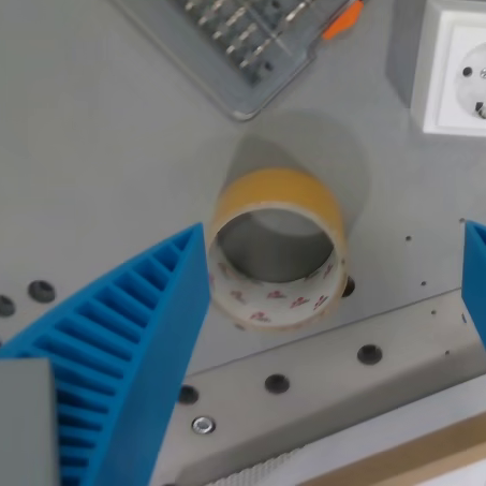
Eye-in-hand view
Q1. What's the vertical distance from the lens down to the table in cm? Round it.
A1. 37

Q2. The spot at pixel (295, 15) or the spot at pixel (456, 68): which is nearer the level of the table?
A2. spot at pixel (295, 15)

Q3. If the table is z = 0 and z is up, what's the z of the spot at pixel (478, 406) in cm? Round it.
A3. 3

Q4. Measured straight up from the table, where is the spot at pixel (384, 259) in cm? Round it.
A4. 0

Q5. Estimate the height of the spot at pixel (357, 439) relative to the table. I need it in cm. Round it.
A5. 2

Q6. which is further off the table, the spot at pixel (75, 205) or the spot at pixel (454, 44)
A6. spot at pixel (454, 44)

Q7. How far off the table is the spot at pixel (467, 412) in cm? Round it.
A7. 3

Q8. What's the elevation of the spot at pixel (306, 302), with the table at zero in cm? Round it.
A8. 3

